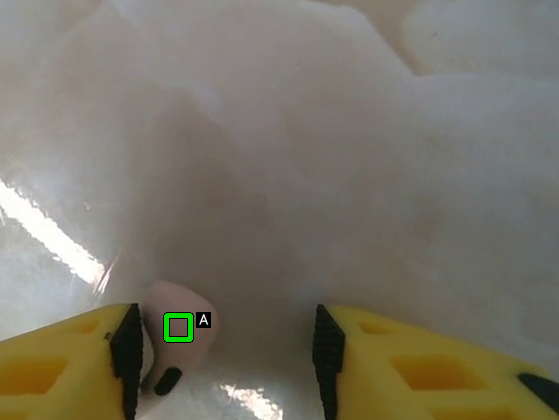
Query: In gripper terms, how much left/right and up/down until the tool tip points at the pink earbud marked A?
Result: left 0.4 inches / down 0.1 inches
